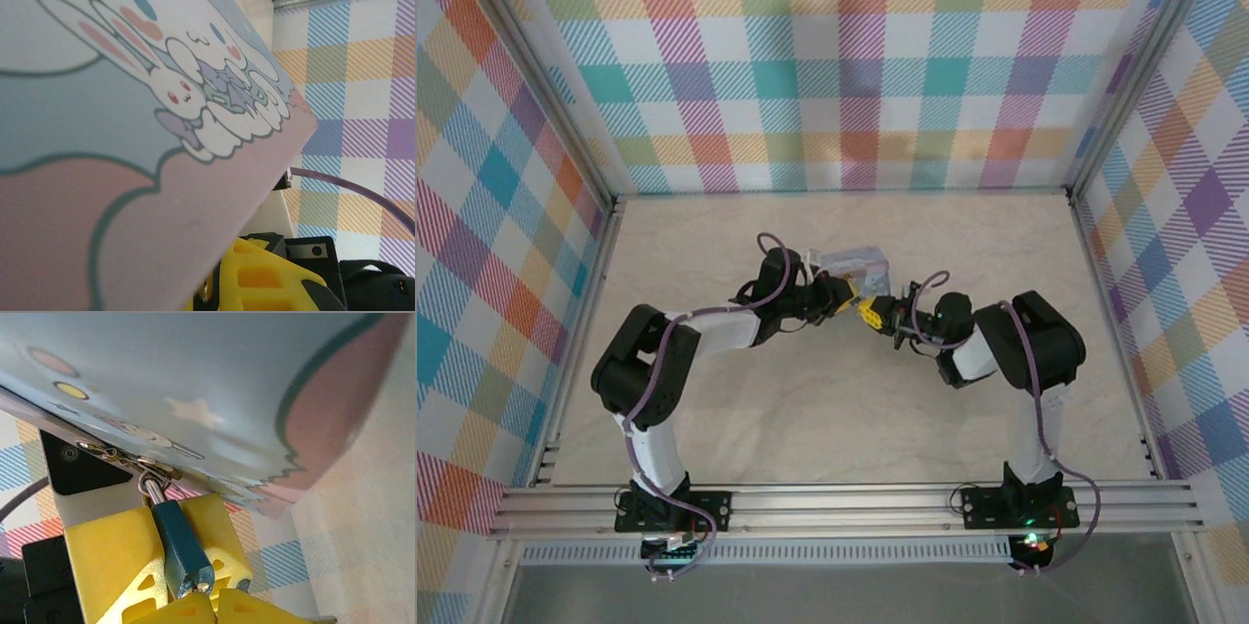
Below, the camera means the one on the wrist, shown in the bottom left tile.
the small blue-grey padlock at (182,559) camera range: 9.3 centimetres
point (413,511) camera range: 18.7 centimetres
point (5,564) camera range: 22.0 centimetres
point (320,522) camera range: 42.9 centimetres
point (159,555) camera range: 9.9 centimetres
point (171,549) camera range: 9.5 centimetres
